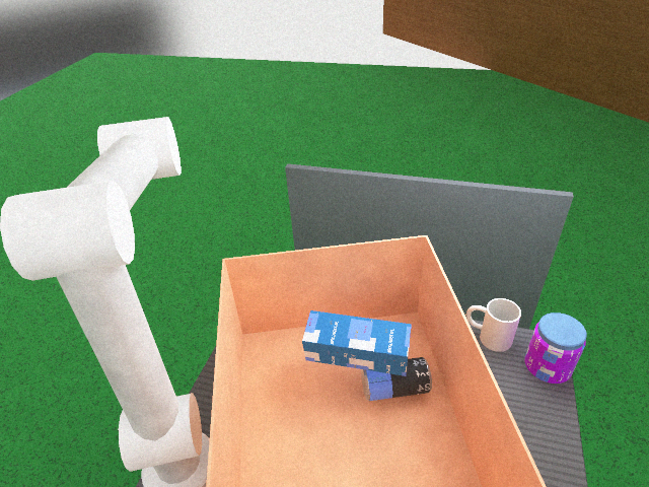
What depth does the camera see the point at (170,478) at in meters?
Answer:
Approx. 0.751 m
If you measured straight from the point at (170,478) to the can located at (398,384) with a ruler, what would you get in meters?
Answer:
Approx. 0.410 m
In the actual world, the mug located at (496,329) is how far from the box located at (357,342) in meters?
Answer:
Approx. 0.300 m
